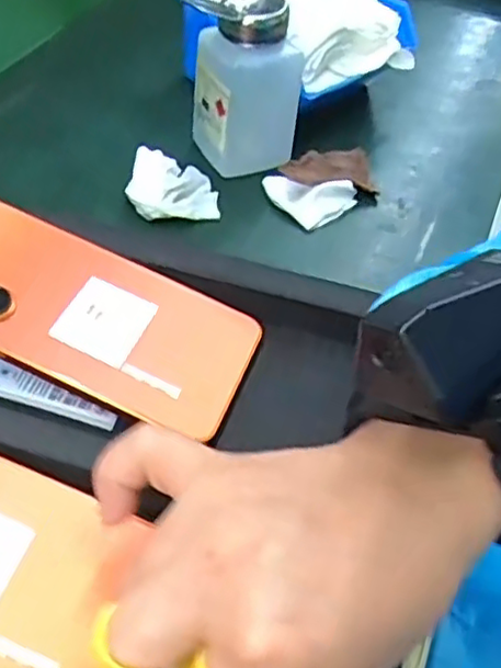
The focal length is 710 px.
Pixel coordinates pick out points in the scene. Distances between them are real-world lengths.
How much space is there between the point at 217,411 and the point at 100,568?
0.083 metres

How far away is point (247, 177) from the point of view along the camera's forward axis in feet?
1.502

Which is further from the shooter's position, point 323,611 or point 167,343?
point 167,343

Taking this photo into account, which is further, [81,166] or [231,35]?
[81,166]

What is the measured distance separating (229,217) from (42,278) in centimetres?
13.7

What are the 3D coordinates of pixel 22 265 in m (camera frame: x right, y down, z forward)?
(-0.108, -0.032, 0.332)

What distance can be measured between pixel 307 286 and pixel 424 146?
8.11 inches

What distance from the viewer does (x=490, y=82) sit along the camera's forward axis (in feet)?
1.859

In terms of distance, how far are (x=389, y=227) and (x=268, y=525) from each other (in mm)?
275

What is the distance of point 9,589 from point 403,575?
0.438ft

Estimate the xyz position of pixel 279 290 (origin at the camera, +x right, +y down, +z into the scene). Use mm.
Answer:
(14, -22, 350)

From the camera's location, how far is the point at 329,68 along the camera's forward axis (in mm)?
482

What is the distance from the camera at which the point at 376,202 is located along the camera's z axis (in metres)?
0.455

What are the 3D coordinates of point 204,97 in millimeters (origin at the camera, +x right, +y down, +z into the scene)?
(-29, -149, 443)

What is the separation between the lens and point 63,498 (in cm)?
26.9

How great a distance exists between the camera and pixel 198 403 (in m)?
0.310

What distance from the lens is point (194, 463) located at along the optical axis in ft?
0.738

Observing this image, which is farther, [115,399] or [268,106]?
[268,106]

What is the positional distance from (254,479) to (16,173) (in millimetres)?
370

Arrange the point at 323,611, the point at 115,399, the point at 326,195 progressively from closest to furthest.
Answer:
the point at 323,611 → the point at 115,399 → the point at 326,195

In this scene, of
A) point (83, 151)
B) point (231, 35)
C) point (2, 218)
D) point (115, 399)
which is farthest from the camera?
point (83, 151)

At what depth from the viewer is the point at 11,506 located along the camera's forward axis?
0.263 m

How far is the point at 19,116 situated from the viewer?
566mm
